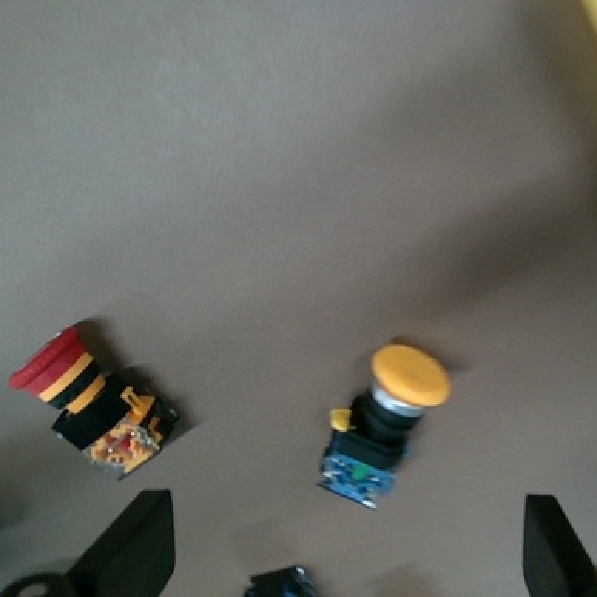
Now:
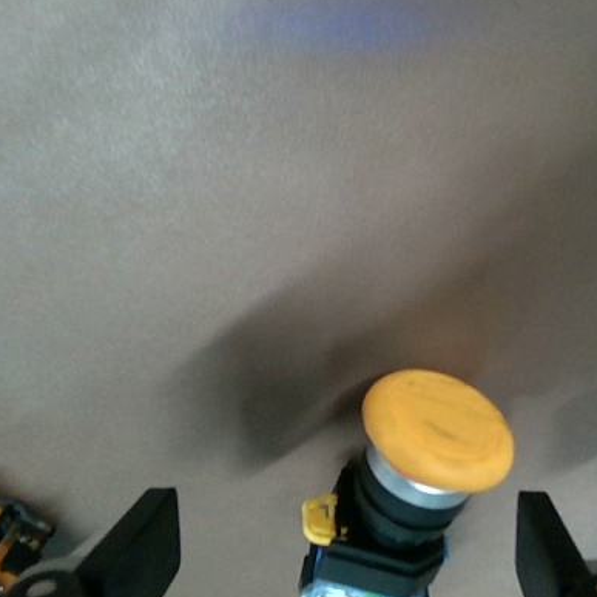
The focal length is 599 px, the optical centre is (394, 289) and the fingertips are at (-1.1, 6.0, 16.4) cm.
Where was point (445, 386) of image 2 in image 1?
[416, 354]
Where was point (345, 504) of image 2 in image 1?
[355, 413]
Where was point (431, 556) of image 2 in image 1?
[399, 446]
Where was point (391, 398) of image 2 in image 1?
[387, 357]
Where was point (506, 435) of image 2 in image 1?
[446, 381]
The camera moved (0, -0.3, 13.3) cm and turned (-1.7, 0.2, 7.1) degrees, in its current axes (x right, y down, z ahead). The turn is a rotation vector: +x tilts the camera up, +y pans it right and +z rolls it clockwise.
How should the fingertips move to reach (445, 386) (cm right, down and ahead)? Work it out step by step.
Match in image 1: (416, 354)
Lens distortion: small
Without the rotation = (416, 354) rotated by (1.7, -0.2, -7.1) degrees = (421, 333)
Parallax in y = 333 − 386 = -53 px
Pixels from centre = 333 − 289 = 44 px
Depth = (focal length × move down − pixels from centre × move ahead) ÷ parallax = (599 × (-0.3) − 44 × 13.3) ÷ (-53) = (-179.7 − 585.2) ÷ (-53) = -764.9 ÷ (-53) = 14.4 cm
Right of the camera = (x − centre x) × depth ÷ focal length = (445 − 394) × 14.4 ÷ 599 = 1.2 cm
Down from the camera = (y − centre y) × depth ÷ focal length = (386 − 289) × 14.4 ÷ 599 = 2.3 cm
From the fingertips = (right, down, depth) − fingertips = (1.2, 2.3, 14.4) − (-1.1, 6.0, 16.4) = (2.3, -3.7, -2.0) cm
Between the fingers? no
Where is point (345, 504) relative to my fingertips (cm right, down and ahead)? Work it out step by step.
Match in image 1: (355, 413)
Lens distortion: small
Without the rotation = (355, 413) rotated by (1.7, -0.2, -7.1) degrees = (368, 399)
Parallax in y = 399 − 504 = -105 px
Pixels from centre = 399 − 289 = 110 px
Depth = (focal length × move down − pixels from centre × move ahead) ÷ parallax = (599 × (-0.3) − 110 × 13.3) ÷ (-105) = (-179.7 − 1463) ÷ (-105) = -1642.7 ÷ (-105) = 15.6 cm
Right of the camera = (x − centre x) × depth ÷ focal length = (345 − 394) × 15.6 ÷ 599 = -1.3 cm
Down from the camera = (y − centre y) × depth ÷ focal length = (504 − 289) × 15.6 ÷ 599 = 5.6 cm
From the fingertips = (right, down, depth) − fingertips = (-1.3, 5.6, 15.6) − (-1.1, 6.0, 16.4) = (-0.2, -0.4, -0.8) cm
Between the fingers? yes
